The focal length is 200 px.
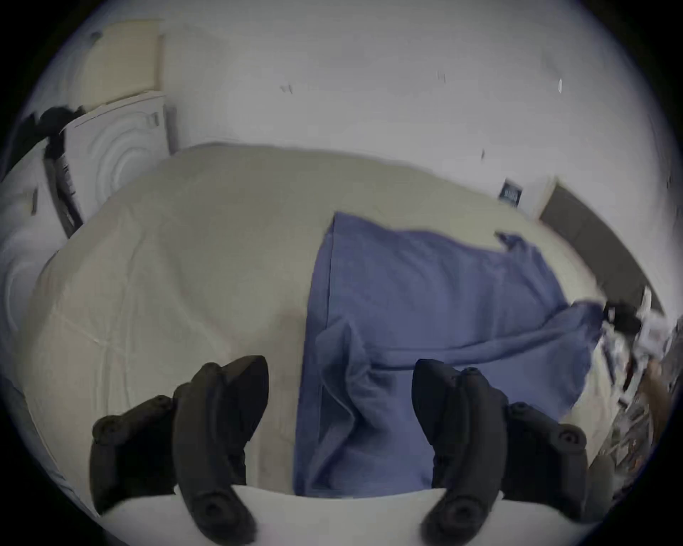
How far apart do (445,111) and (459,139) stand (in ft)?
0.507

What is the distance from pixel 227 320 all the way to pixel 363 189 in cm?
41.2

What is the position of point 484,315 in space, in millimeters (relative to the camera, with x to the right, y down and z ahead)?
(198, 58, 232)

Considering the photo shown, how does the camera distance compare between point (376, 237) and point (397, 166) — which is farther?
point (397, 166)

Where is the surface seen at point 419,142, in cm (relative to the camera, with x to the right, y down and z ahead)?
(35.2, -60.3, 75.2)

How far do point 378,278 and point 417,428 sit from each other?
17.2 centimetres

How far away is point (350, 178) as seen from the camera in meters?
0.511

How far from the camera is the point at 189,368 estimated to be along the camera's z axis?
0.425ft

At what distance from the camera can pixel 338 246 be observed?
0.270m

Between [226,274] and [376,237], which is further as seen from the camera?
[376,237]

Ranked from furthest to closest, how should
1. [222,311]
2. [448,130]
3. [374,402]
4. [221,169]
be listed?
[448,130] → [221,169] → [222,311] → [374,402]

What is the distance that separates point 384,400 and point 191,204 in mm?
422

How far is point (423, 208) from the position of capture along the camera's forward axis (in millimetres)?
461

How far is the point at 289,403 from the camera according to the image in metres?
0.134

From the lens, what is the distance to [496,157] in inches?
29.09

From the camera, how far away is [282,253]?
0.814ft

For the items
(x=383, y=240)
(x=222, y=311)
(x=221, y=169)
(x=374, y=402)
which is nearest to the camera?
(x=374, y=402)

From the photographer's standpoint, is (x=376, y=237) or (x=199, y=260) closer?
(x=199, y=260)

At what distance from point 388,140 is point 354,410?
0.961 m

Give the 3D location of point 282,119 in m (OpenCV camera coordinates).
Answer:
(-0.261, -0.679, 0.695)

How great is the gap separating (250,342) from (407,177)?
2.396ft

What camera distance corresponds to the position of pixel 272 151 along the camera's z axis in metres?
0.641

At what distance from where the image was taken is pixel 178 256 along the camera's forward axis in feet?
0.686
